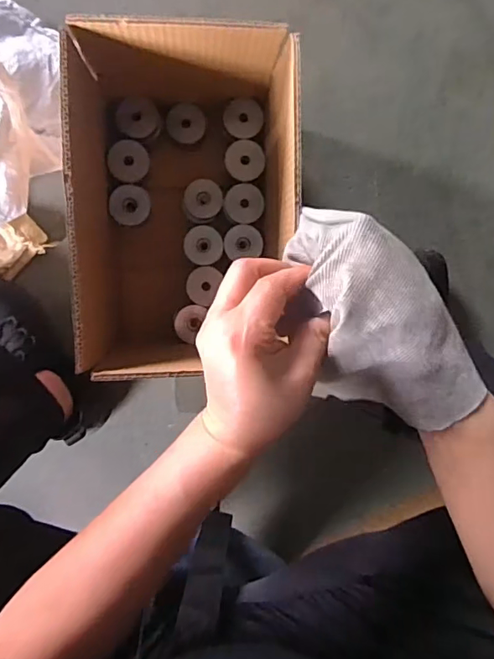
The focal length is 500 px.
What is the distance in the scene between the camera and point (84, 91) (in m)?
0.47

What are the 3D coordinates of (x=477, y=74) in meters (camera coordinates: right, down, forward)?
(0.328, -0.362, 0.701)

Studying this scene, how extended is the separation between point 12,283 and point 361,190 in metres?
0.48

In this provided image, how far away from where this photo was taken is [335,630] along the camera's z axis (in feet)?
1.30

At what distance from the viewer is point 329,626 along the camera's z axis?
0.40 m

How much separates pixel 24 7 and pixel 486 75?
0.62 meters

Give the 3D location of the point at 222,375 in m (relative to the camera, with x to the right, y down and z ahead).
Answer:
(-0.013, 0.025, 0.274)

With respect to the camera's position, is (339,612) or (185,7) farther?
(185,7)

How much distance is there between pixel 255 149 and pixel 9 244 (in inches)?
13.04

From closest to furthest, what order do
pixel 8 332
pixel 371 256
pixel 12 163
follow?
1. pixel 371 256
2. pixel 12 163
3. pixel 8 332

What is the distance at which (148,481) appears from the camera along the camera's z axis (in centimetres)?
29.8

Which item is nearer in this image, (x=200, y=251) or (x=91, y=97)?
(x=91, y=97)

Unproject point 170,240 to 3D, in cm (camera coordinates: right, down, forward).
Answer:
(-10.9, -12.7, 70.8)

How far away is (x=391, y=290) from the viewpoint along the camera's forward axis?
262 millimetres

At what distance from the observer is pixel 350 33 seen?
68.1cm

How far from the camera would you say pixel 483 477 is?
27.8 cm

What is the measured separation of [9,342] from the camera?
0.60 meters

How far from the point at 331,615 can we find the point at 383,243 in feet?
1.03

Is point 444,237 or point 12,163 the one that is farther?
point 444,237

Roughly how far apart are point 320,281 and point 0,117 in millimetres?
320

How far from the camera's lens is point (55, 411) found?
551mm

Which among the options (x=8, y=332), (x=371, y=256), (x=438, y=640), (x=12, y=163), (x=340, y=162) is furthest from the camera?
(x=340, y=162)

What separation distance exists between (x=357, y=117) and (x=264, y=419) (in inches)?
21.40
